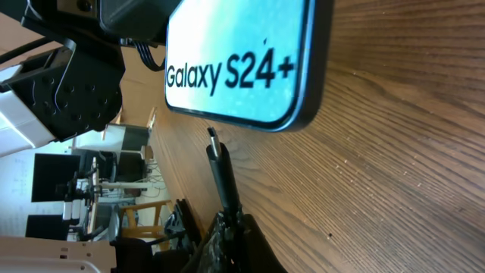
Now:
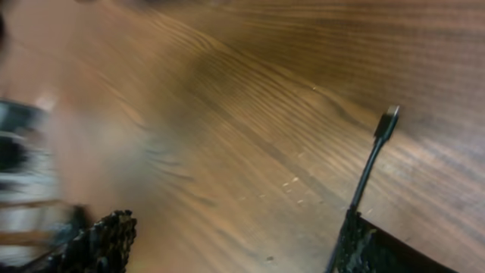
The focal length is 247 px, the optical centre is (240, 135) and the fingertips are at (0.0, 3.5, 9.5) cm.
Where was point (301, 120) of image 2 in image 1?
[346, 106]
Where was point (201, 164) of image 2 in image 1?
[267, 156]
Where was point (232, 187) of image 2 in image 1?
[293, 174]
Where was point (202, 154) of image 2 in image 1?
[266, 147]
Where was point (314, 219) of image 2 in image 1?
[365, 196]
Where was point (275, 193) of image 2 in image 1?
[329, 176]
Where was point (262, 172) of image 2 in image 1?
[316, 158]
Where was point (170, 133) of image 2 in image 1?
[240, 134]
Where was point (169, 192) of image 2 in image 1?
[244, 184]
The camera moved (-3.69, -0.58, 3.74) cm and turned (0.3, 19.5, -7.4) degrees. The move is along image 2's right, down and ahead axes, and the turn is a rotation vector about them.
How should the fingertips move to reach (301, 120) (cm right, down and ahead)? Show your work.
In image 1: (346, 106)
Lens distortion: small
Without the rotation = (346, 106) rotated by (-0.3, -19.5, 7.4) degrees = (259, 117)
Disparity in x = 259 - 301 = -42 px
Pixels from centre = 259 - 240 = 19 px
Depth = (focal length × move right - pixels from centre × move ahead) / disparity = (247 × (-3.69) - 19 × 3.74) / (-42) = (-911.43 - 71.06) / (-42) = -982.49 / (-42) = 23.4 cm
Right of the camera = (x - centre x) × depth / focal length = (301 - 240) × 23.4 / 247 = 5.8 cm
Down from the camera = (y - centre y) × depth / focal length = (120 - 135) × 23.4 / 247 = -1.4 cm
Offset = (right, down, depth) - fingertips = (5.8, -1.4, 23.4) - (0.0, 3.5, 9.5) = (5.8, -4.9, 13.9) cm
Between the fingers? no
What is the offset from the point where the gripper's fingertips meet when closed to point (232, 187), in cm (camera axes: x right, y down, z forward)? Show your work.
In image 1: (293, 174)
Lens distortion: small
Without the rotation = (293, 174) rotated by (-0.3, -19.5, 7.4) degrees = (203, 176)
Disparity in x = 203 - 232 = -29 px
Pixels from centre = 203 - 240 = -37 px
Depth = (focal length × move right - pixels from centre × move ahead) / disparity = (247 × (-3.69) - (-37) × 3.74) / (-29) = (-911.43 - (-138.38)) / (-29) = -773.05 / (-29) = 26.7 cm
Right of the camera = (x - centre x) × depth / focal length = (232 - 240) × 26.7 / 247 = -0.9 cm
Down from the camera = (y - centre y) × depth / focal length = (187 - 135) × 26.7 / 247 = 5.6 cm
Offset = (right, down, depth) - fingertips = (-0.9, 5.6, 26.7) - (0.0, 3.5, 9.5) = (-0.9, 2.1, 17.2) cm
Between the fingers? no
